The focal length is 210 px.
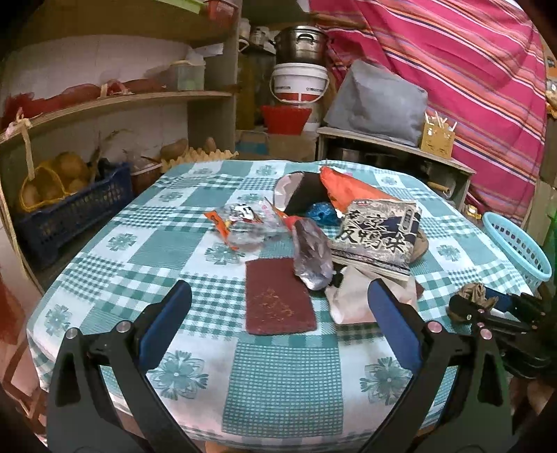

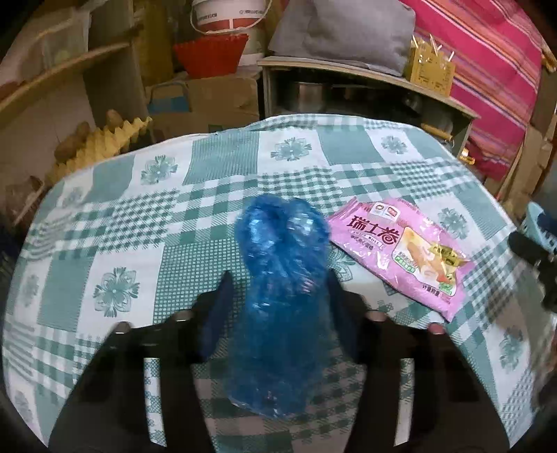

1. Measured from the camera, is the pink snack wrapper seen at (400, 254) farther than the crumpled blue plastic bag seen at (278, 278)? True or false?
true
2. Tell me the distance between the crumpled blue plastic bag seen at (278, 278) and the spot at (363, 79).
about 842 millimetres
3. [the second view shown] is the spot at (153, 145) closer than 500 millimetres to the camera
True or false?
true
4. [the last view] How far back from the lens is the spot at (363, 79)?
about 638 millimetres
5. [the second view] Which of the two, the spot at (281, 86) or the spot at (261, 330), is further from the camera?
the spot at (281, 86)
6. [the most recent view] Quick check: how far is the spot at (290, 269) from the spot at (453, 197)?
about 237 millimetres
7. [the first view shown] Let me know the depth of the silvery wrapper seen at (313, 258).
about 183 millimetres
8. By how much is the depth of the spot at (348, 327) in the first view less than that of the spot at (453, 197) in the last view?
35 millimetres
